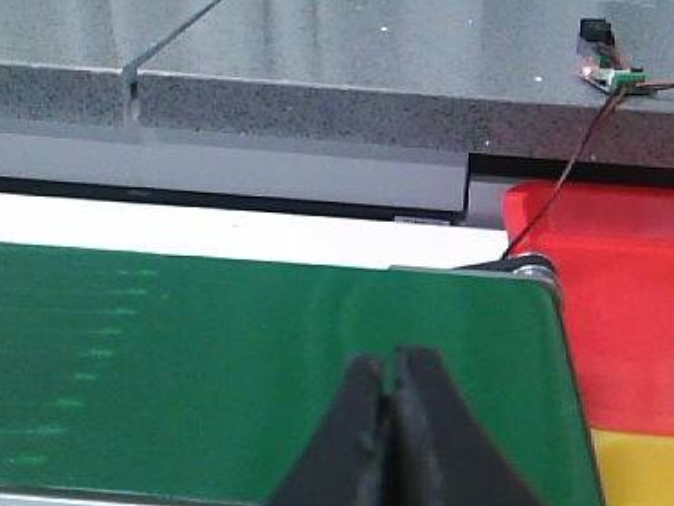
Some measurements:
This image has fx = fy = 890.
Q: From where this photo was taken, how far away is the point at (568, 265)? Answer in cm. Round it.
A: 55cm
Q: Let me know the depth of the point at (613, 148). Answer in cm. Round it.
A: 55cm
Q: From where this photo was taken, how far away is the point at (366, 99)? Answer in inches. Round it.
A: 22in
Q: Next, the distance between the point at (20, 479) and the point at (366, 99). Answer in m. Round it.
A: 0.34m
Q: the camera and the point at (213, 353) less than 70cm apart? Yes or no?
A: yes
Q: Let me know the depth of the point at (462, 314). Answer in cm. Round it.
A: 37cm
